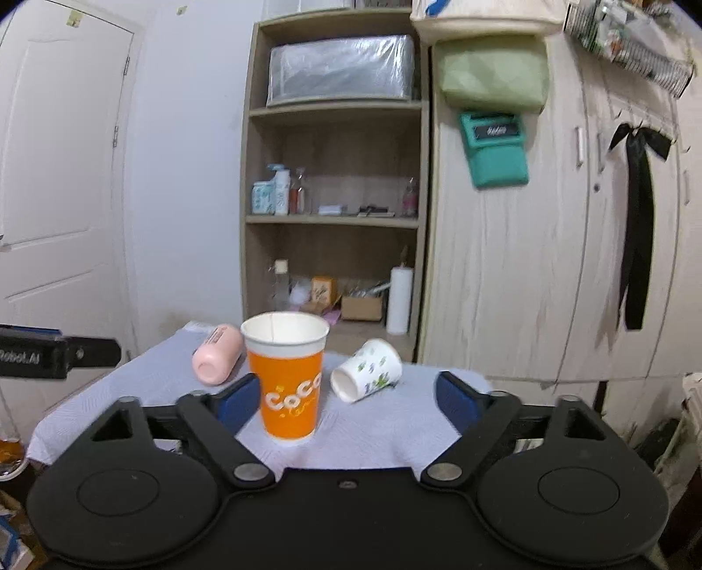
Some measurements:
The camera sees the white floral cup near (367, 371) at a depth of 431 mm.
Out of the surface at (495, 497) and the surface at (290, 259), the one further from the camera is the surface at (290, 259).
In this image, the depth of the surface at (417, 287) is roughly 824 mm.
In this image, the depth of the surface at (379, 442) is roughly 358 mm.
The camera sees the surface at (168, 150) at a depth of 1200 mm.
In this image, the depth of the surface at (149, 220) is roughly 1310 mm.
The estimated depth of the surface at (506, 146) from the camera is 584 mm.
